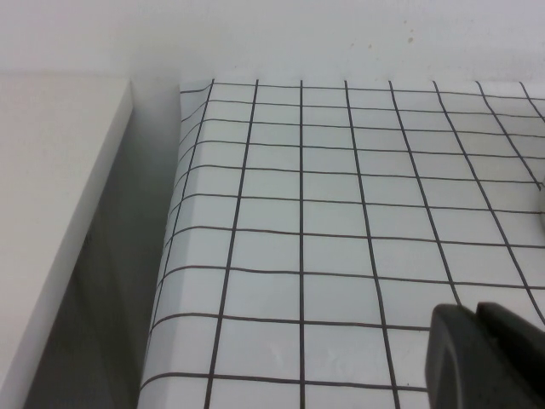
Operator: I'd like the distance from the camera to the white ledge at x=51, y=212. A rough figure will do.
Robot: 376 millimetres.
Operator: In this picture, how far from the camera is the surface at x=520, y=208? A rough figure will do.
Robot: 403 millimetres.
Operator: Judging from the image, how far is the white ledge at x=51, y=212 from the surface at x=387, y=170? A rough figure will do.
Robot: 267 millimetres.
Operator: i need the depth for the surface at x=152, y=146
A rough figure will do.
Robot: 607 millimetres.
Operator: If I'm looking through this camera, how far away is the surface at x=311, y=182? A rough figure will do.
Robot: 418 millimetres.
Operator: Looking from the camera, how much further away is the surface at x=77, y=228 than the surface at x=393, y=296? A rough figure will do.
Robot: 51 millimetres.
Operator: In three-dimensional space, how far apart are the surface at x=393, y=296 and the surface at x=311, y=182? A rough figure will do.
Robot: 127 millimetres.
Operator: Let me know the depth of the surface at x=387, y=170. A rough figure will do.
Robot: 435 millimetres.
